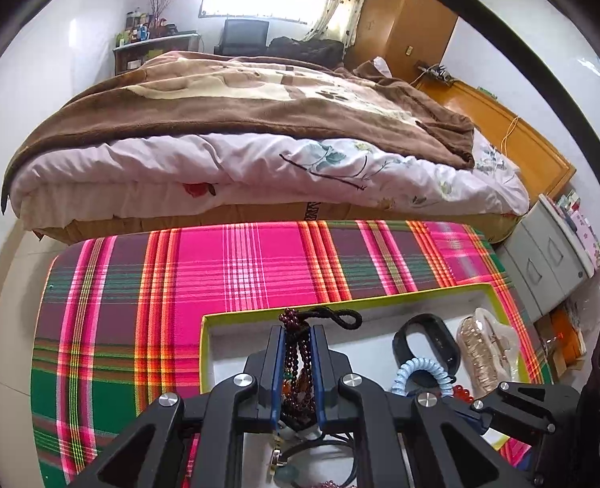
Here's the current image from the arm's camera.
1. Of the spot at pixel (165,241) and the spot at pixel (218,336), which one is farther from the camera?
spot at pixel (165,241)
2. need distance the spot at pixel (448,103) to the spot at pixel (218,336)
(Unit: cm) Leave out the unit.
206.3
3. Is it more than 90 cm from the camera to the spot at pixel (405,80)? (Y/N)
Y
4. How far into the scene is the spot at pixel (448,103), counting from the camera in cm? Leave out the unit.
138.7
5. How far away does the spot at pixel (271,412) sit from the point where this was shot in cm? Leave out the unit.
6.2
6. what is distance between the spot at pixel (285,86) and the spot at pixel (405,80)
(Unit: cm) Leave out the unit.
141.3
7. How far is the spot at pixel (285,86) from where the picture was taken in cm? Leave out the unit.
79.6
